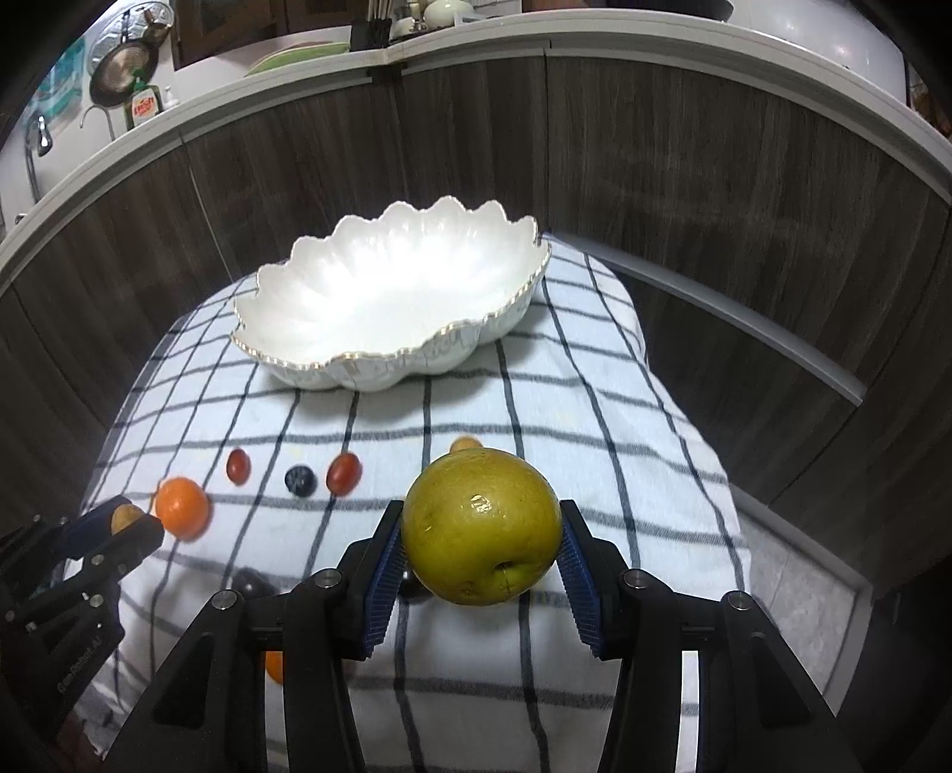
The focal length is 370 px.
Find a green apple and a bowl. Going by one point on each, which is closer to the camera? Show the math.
Green apple: pixel (481, 533), depth ≈ 8.3 cm
Bowl: pixel (378, 301), depth ≈ 35.2 cm
Compare the depths: 8.3 < 35.2
Answer: green apple
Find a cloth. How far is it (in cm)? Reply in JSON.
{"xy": [464, 688], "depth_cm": 13.7}
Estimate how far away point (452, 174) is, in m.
0.62
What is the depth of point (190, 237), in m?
0.43
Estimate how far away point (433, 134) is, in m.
0.57
